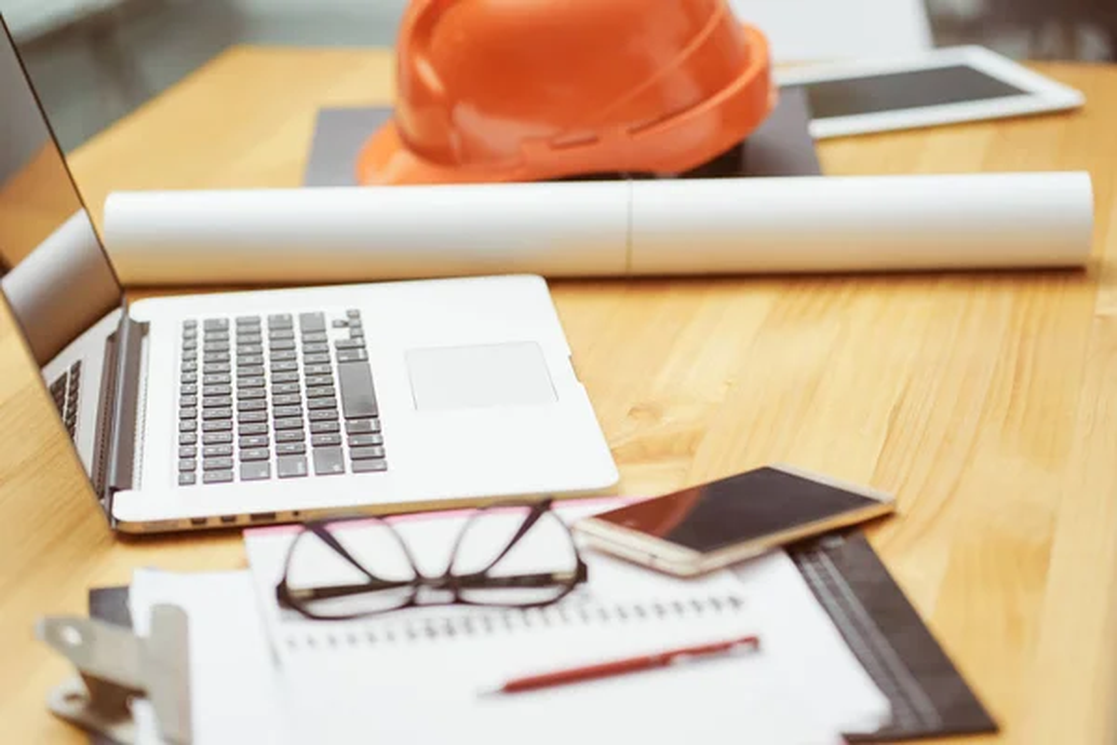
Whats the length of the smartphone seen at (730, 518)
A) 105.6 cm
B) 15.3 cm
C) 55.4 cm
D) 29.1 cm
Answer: B
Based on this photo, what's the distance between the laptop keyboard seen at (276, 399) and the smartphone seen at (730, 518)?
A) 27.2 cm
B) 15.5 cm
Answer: A
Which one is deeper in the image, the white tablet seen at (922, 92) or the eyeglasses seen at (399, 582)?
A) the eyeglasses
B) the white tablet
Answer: B
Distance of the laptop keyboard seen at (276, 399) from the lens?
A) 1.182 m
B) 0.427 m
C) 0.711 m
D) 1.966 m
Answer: A
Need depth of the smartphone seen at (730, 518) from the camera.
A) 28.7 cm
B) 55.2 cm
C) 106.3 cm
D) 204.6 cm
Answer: C
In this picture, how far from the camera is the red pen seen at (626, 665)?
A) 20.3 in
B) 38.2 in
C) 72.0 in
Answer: B
